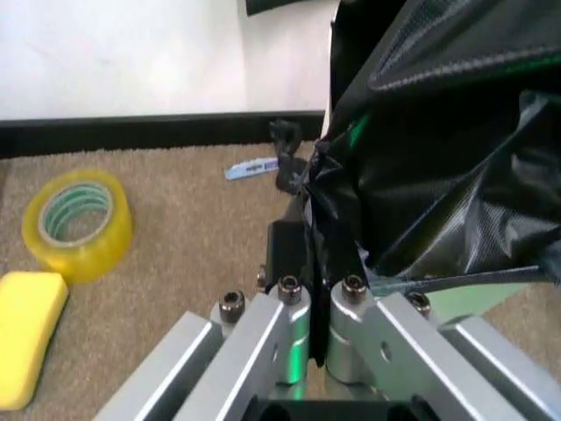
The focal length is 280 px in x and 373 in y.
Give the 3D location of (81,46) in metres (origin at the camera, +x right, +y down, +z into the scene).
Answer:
(-0.278, -0.177, 0.390)

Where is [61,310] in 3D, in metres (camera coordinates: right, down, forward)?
(-0.278, 0.091, 0.356)

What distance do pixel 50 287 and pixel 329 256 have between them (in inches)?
14.89

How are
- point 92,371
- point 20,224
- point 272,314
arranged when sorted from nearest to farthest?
point 272,314
point 92,371
point 20,224

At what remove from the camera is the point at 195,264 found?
1.385 ft

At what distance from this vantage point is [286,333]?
82 millimetres

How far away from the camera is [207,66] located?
452mm

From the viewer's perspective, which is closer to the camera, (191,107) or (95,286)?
(95,286)

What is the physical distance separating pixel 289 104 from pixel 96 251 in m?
0.363

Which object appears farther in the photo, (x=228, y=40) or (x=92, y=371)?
(x=228, y=40)

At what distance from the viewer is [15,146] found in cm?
44.3

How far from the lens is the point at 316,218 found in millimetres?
122

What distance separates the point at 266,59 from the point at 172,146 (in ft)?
0.674

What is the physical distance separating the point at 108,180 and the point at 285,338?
0.420 metres

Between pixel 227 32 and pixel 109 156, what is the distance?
0.258m

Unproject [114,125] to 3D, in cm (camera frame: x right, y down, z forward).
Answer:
(-27.6, -11.1, 46.8)

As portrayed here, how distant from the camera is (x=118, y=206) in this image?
399 mm

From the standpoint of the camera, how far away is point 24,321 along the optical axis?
31.4 centimetres

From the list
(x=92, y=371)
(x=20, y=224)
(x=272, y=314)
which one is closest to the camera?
(x=272, y=314)

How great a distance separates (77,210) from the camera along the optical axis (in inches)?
16.33

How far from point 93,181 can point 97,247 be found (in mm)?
86

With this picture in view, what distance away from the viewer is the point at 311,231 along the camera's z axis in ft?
0.385
